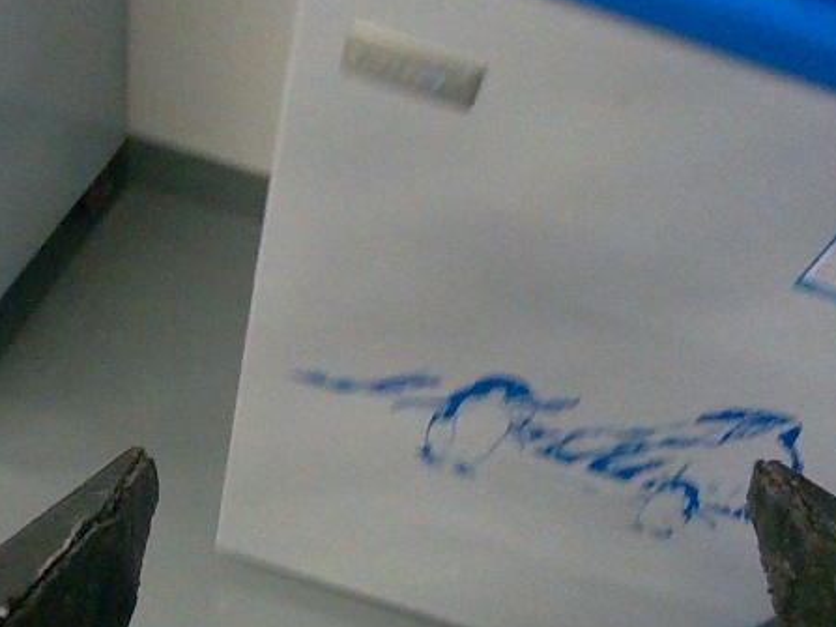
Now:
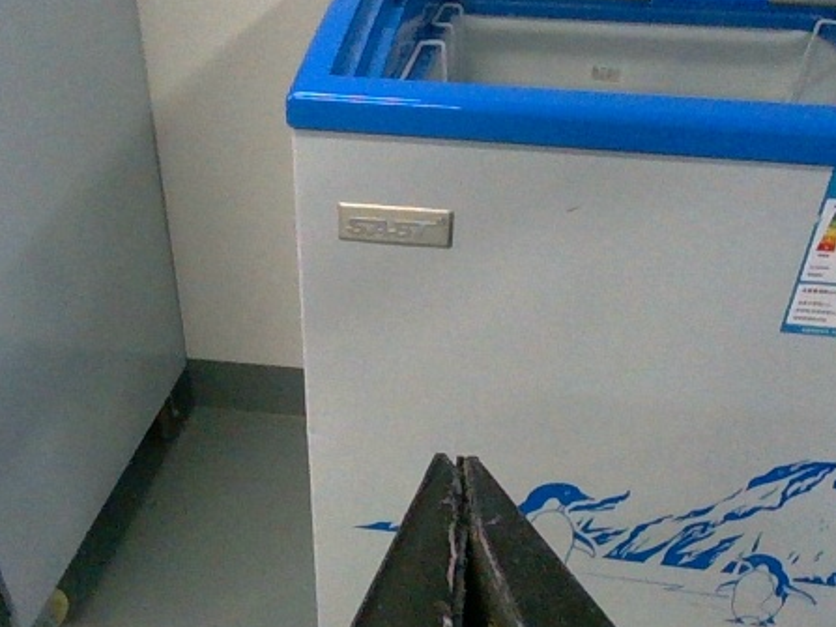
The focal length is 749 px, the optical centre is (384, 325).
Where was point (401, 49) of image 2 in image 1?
out of view
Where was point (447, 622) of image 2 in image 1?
on the gripper
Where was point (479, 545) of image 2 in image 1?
on the gripper
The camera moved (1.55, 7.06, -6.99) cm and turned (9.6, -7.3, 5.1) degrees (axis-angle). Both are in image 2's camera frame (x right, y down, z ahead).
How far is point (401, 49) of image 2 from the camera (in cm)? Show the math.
In image 1: out of view, so can't triangulate
Estimated depth ~ 56.6 cm
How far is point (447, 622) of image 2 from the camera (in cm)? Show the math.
In image 1: it moves with the camera, so can't triangulate
Estimated depth ~ 6.9 cm
